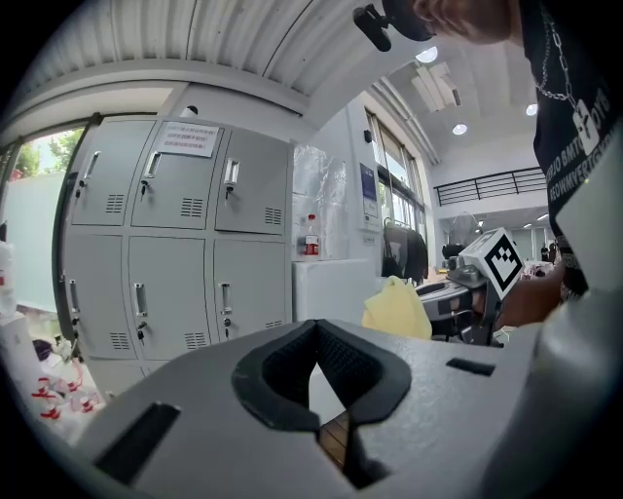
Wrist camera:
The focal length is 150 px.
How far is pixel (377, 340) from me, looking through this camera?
67mm
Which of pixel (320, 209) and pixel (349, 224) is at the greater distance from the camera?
Pixel (349, 224)
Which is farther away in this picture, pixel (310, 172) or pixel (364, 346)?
Pixel (310, 172)
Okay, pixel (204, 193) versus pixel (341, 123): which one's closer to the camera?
Pixel (204, 193)
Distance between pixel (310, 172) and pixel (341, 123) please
1504mm
